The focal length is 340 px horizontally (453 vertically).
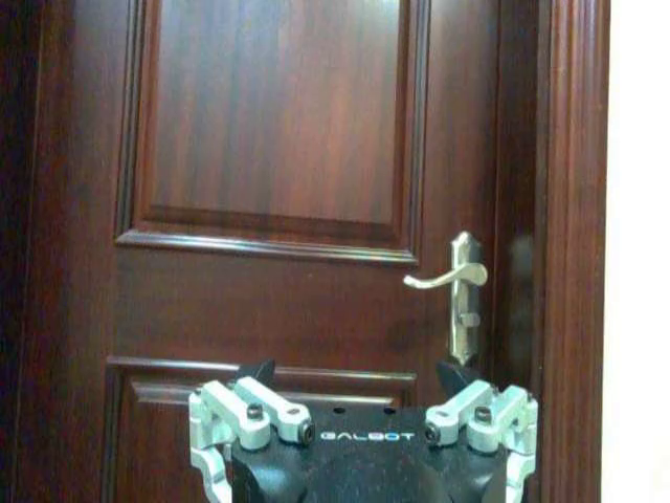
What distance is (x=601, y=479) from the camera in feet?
1.342

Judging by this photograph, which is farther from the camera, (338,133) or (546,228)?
(338,133)

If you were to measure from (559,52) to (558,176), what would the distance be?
0.378 ft

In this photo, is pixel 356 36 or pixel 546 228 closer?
pixel 546 228

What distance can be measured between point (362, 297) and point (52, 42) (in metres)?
0.525

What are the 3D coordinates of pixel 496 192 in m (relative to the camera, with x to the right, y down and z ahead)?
(0.232, -0.072, 0.505)

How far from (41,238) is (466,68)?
646 mm

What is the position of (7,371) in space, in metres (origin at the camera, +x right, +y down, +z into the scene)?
(-0.439, 0.113, 0.447)

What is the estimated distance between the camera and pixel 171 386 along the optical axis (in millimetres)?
483

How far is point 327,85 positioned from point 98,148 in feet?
1.110

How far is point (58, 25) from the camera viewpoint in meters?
0.488

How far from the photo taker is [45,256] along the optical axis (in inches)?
18.73

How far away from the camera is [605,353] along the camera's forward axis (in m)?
0.415

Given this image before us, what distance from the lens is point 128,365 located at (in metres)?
0.480

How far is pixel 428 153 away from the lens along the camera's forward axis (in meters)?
0.511

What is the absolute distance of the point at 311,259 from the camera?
0.497 meters

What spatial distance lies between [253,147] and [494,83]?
1.220 feet

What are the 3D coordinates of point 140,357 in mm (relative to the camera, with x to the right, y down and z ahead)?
(-285, 108, 482)

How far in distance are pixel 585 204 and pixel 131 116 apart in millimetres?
610

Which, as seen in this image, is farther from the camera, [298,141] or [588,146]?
[298,141]

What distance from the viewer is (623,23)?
430mm
